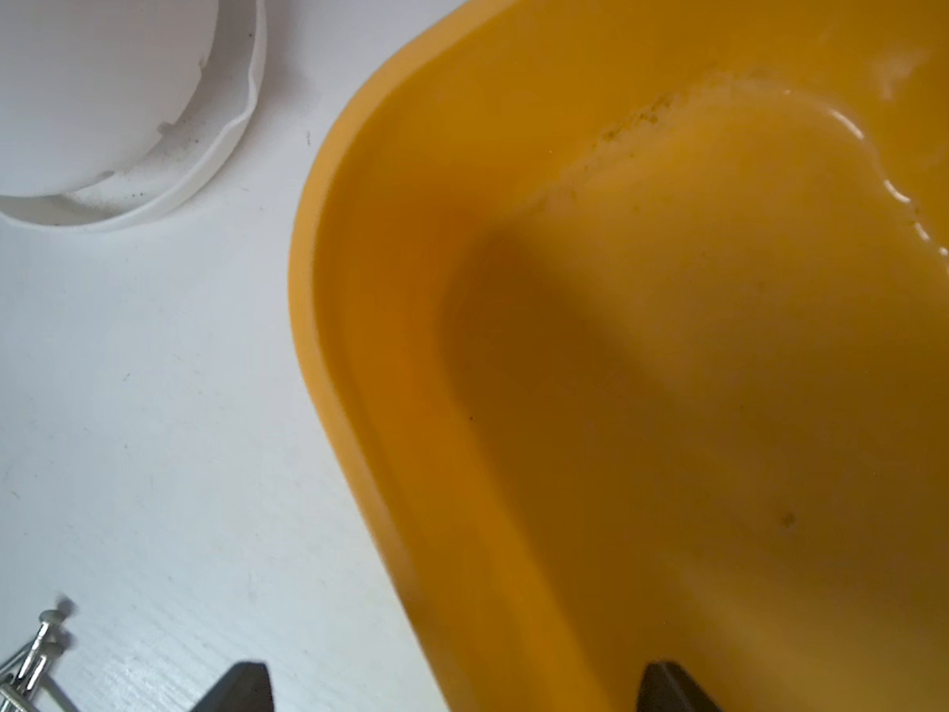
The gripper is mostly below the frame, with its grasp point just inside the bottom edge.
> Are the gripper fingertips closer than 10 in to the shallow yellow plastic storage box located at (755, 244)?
Yep.
